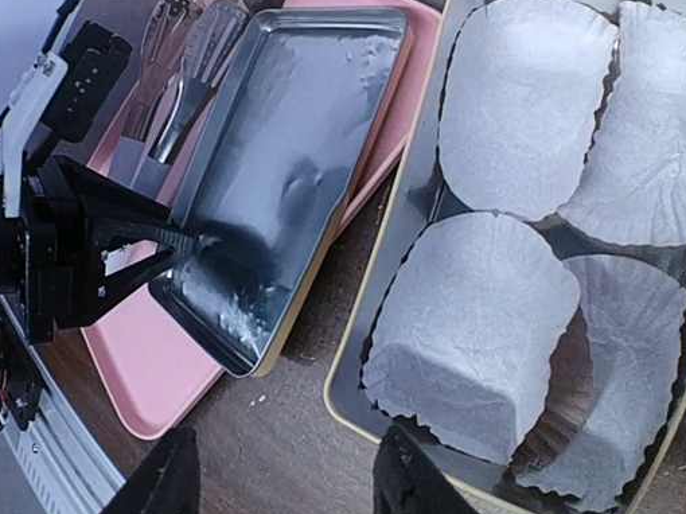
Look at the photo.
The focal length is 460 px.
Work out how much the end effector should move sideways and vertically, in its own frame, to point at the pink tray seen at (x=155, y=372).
left: 0.081 meters; down: 0.122 meters
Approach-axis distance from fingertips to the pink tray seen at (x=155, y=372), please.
0.146 meters
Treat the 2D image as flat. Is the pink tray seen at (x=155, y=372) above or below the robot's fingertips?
above
